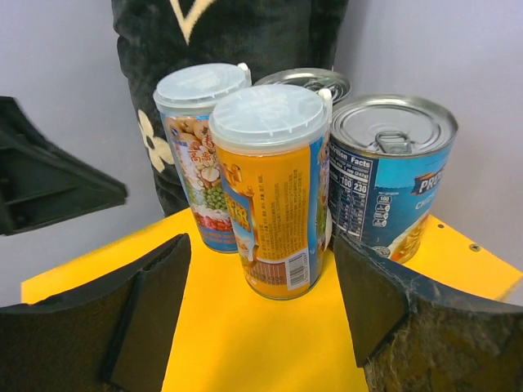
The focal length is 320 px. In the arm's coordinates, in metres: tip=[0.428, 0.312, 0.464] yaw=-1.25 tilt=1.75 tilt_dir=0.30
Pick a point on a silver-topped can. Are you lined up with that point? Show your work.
Silver-topped can: pixel (315, 79)
Spot straight below the gripper: (278, 347)
Gap right in the picture ≈ 0.046 m
Gap up in the picture ≈ 0.187 m
Picture right, in the arm's axes = (cos(yaw), sin(yaw)) = (cos(-1.25), sin(-1.25)) = (0.315, -0.949)
Picture up, in the arm's axes = (-sin(yaw), cos(yaw)) = (0.949, 0.315)
Move = gap right × picture right + gap up × picture up = 0.046 × (0.315, -0.949) + 0.187 × (0.949, 0.315) = (0.192, 0.015) m
Target = tip + move = (0.428, 0.312) + (0.192, 0.015) = (0.620, 0.327) m
Distance to move = √(0.192² + 0.015²) = 0.193 m
Lined up (within 0.02 m)? 0.193 ≥ 0.02, so no
